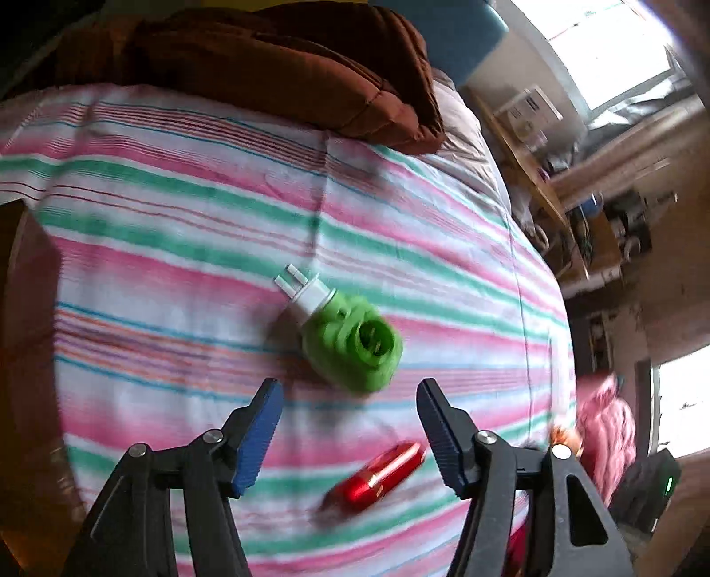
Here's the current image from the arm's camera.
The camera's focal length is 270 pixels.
Operator: please estimate depth for the red cylinder at <377, 475>
(in inches) Answer in a sentence.
Robot: I'd estimate 6 inches.
Operator: How much larger is the depth of the surface at <565, 262> than that of the surface at <164, 315> (inches)? Tell me briefly.
Robot: Roughly 48 inches.
Operator: Can you tell how far the surface at <529, 403> is from the camera (inches)? Answer in a sentence.
Robot: The surface at <529, 403> sits about 12 inches away.
Operator: So is the surface at <322, 438> further from the camera than 3 inches, would you say? Return a boolean.
Robot: true
Operator: Say the depth of the surface at <182, 373>. (in inches) Answer in a sentence.
Robot: The camera is 5 inches from the surface at <182, 373>.
Operator: If you measured straight from the red cylinder at <377, 475> to the surface at <565, 262> with a ruler, what would you get (inches)? Tell me briefly.
Robot: About 74 inches.
Operator: depth from camera for the surface at <225, 321>
(in inches) Tell me briefly.
Robot: Looks like 6 inches.
Operator: Between the surface at <529, 403> and the surface at <164, 315>, what's the distance (inches)? Answer in a sentence.
Robot: I'd say 16 inches.
